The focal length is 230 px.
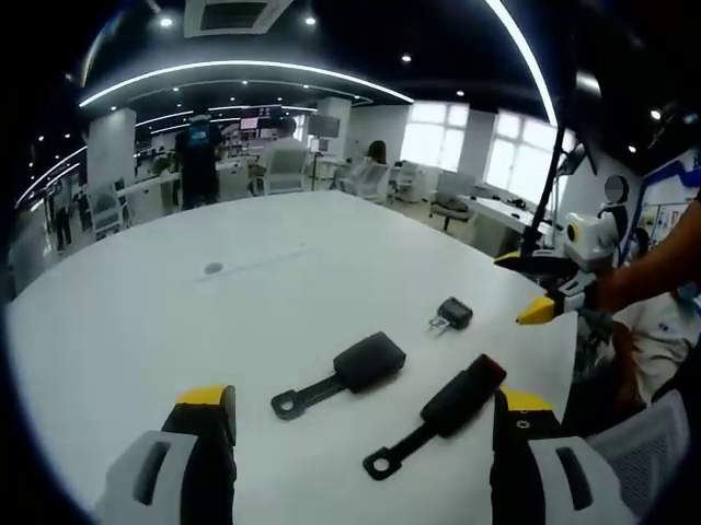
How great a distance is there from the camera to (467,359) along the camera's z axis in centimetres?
29.6

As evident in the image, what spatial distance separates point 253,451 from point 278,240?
1.600ft

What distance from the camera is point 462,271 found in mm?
541

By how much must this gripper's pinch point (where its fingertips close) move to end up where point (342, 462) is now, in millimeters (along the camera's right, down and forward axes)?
(-19, 105, 50)

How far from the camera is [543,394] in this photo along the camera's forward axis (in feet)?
0.771

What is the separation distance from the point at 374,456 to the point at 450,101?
19.427 feet

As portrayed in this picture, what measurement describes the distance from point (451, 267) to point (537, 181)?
4531 millimetres

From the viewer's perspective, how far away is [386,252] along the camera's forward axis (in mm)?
574

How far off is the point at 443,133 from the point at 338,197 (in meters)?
4.712

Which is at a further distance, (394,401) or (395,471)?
(394,401)

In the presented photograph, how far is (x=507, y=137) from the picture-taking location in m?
3.281

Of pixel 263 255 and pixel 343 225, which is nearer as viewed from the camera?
pixel 263 255

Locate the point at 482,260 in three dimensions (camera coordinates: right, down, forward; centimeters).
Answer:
(37.4, -6.6, 63.5)

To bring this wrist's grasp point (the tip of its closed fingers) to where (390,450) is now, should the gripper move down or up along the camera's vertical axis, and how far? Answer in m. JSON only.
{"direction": "down", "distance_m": 0.100}

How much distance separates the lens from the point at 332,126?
3.290 meters

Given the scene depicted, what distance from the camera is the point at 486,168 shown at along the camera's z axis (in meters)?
3.829

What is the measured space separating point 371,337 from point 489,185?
16.097 ft

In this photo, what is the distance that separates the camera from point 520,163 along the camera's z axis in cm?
329.6

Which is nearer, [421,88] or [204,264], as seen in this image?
[204,264]

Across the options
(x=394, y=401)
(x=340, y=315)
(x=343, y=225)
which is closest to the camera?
(x=394, y=401)

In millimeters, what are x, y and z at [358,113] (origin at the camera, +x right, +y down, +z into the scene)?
(-18, -4905, 5430)

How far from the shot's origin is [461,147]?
13.154 feet

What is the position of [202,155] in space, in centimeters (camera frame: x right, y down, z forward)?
(-160.0, -129.2, 170.4)

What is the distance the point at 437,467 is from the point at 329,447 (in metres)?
0.108

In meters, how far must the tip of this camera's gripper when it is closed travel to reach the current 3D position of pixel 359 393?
0.137

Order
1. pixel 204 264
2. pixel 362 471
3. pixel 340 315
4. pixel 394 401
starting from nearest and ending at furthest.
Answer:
pixel 362 471, pixel 394 401, pixel 340 315, pixel 204 264

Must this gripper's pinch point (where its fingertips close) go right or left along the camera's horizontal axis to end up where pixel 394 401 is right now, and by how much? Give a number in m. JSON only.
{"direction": "right", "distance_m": 0.036}
